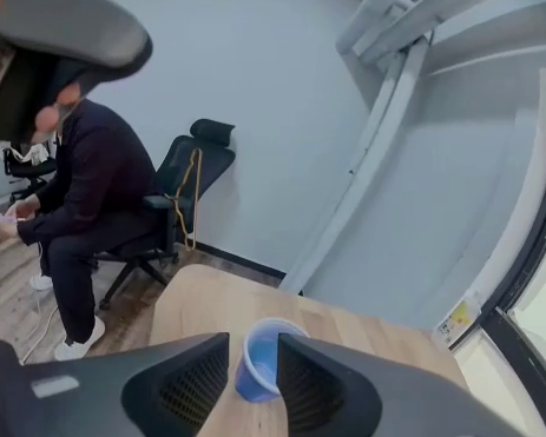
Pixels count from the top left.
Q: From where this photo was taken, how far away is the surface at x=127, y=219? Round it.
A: Around 58 cm
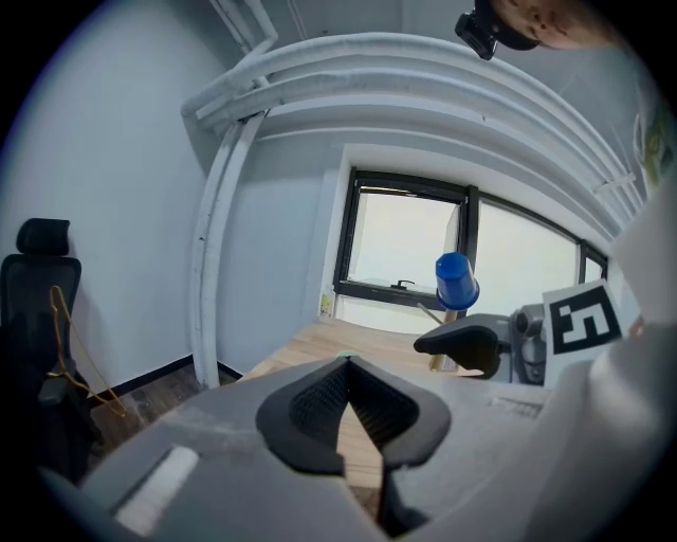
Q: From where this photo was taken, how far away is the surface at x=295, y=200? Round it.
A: Around 88 cm
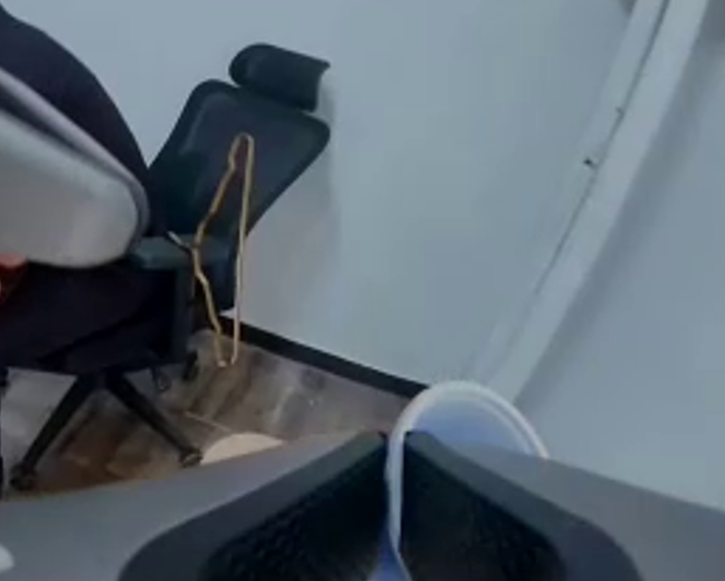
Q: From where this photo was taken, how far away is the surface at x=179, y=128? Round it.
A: Around 117 cm
